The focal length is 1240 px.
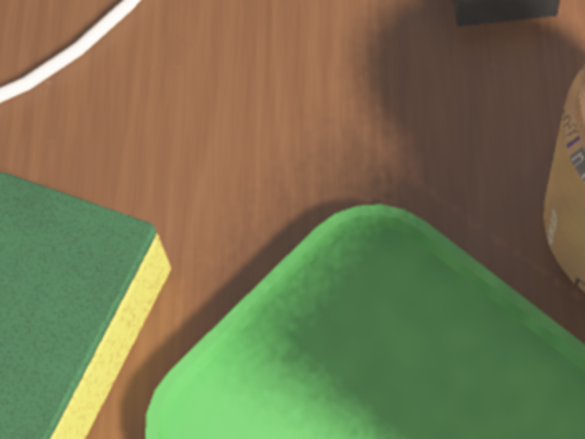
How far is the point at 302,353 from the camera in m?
0.471

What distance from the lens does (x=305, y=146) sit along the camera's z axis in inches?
20.36

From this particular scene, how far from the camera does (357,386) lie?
0.463 m

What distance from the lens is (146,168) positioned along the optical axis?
51.9 cm

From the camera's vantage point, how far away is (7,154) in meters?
0.527

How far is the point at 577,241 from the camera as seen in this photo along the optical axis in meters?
0.447
